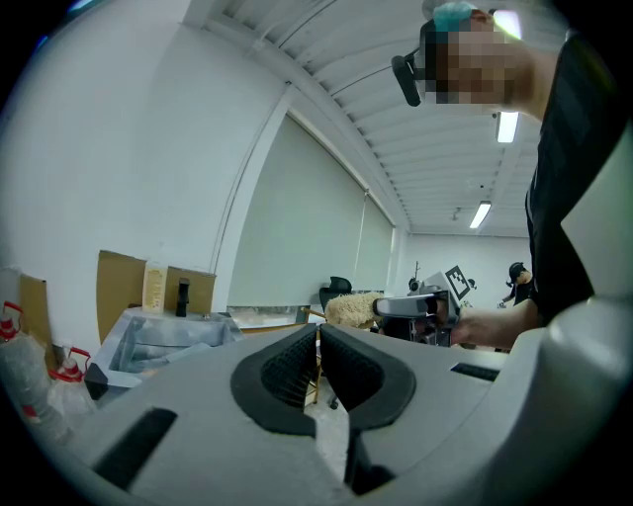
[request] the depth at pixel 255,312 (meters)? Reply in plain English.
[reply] The estimated depth of pixel 255,312 from the camera is 1.242 meters.
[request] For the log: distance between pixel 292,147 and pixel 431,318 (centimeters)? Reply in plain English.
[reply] Taking depth into account, pixel 292,147 and pixel 431,318 are 167.3 centimeters apart.
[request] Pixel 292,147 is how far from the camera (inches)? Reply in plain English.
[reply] In this image, the depth of pixel 292,147 is roughly 52.1 inches.
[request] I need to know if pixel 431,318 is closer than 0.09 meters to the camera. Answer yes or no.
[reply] no
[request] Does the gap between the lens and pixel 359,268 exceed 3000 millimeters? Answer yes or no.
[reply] no
